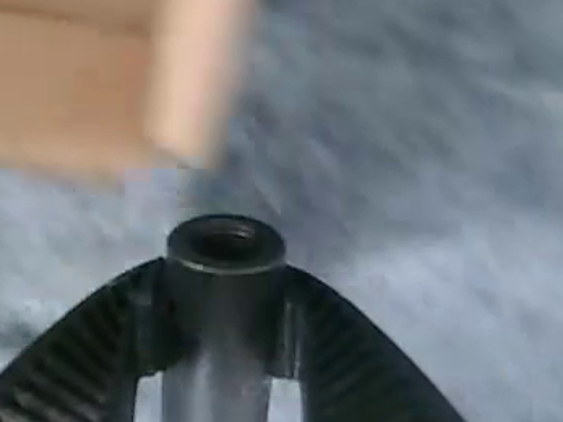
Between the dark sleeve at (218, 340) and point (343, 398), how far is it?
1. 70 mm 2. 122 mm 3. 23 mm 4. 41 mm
3
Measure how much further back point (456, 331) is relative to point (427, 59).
23 mm
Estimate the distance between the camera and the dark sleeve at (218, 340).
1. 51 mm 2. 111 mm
2
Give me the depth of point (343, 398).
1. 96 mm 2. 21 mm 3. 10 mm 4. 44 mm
1
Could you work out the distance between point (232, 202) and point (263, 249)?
14 mm
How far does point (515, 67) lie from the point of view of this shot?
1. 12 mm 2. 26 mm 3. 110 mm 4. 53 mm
3
